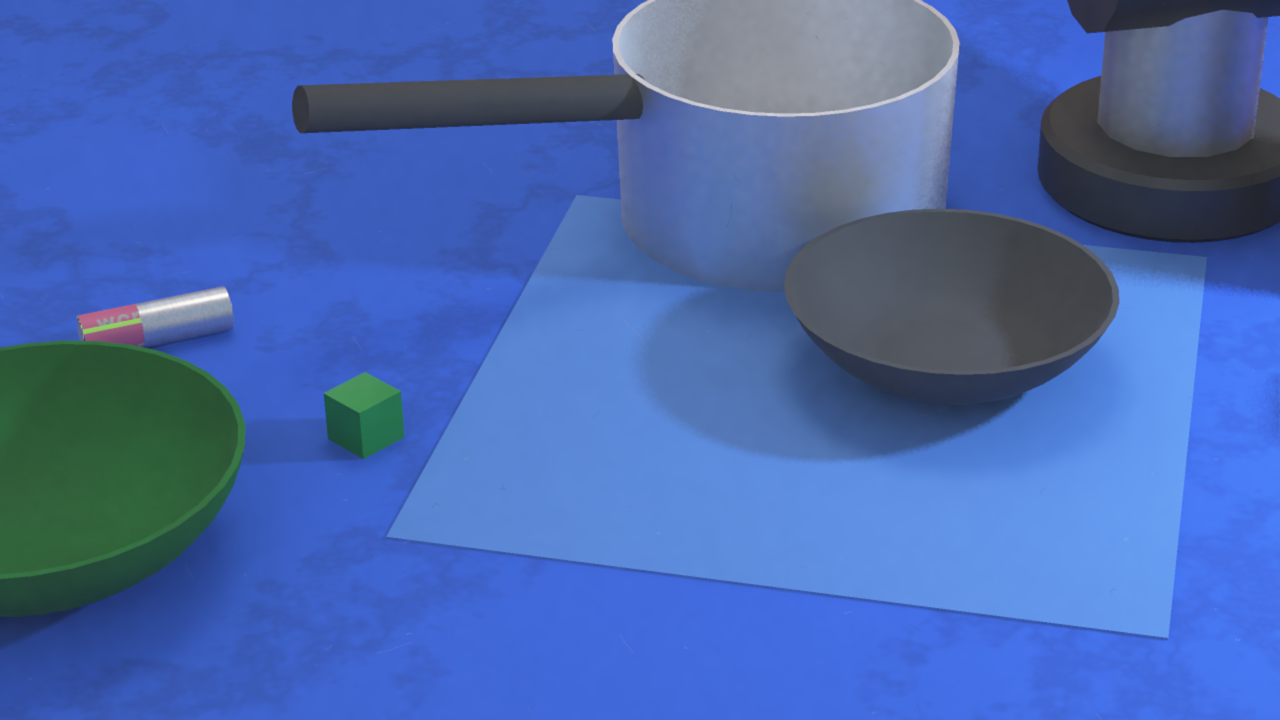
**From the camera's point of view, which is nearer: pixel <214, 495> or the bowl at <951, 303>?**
pixel <214, 495>

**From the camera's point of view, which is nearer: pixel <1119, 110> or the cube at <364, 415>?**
the cube at <364, 415>

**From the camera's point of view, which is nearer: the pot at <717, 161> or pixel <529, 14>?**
the pot at <717, 161>

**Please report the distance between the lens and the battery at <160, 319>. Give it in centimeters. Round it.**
approximately 118cm

